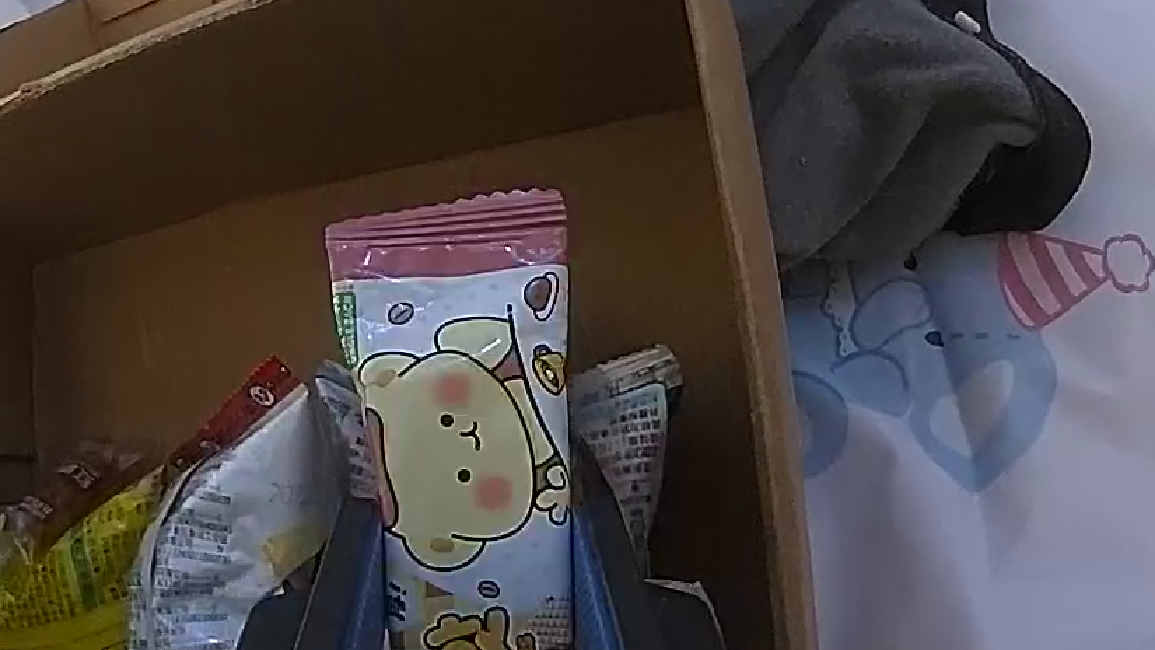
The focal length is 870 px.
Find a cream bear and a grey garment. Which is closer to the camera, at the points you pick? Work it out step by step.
Cream bear: pixel (469, 458), depth ~ 11.8 cm
Grey garment: pixel (881, 109), depth ~ 21.4 cm
Compare the depths: 11.8 < 21.4
Closer to the camera: cream bear
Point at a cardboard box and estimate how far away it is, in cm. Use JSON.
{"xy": [104, 243], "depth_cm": 30.4}
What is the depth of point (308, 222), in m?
0.270
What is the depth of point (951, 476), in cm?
20.3
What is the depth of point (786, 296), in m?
0.259
